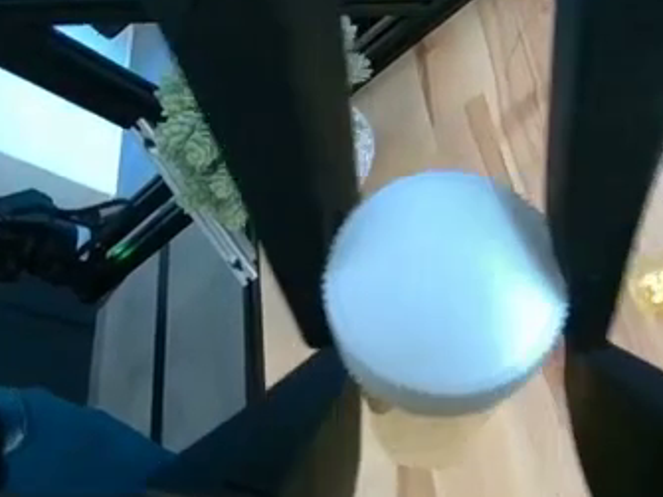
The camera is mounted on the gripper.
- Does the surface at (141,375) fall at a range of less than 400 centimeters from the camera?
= yes
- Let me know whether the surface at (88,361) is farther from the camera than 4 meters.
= no
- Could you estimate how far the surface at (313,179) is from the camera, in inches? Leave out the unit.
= 3.1
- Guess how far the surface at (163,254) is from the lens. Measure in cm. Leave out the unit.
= 244.1
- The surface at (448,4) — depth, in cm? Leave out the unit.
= 45.2
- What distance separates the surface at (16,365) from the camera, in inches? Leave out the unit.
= 89.7
